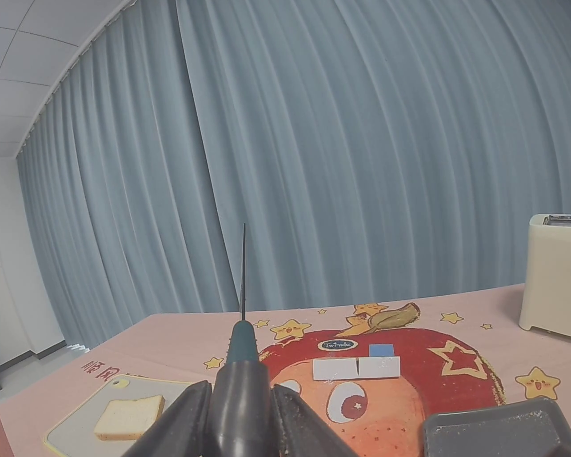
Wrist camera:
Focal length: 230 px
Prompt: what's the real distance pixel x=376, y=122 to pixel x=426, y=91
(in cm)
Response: Approximately 25.1 centimetres.

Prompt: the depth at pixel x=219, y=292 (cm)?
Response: Approximately 112.3 centimetres.

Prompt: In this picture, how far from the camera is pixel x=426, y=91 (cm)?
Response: Approximately 80.8 centimetres.

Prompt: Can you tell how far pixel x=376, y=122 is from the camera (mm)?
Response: Approximately 880 millimetres.

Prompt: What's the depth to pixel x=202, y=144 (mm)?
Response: Approximately 1093 millimetres.

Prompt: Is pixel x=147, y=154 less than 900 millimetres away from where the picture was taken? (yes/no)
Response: No.

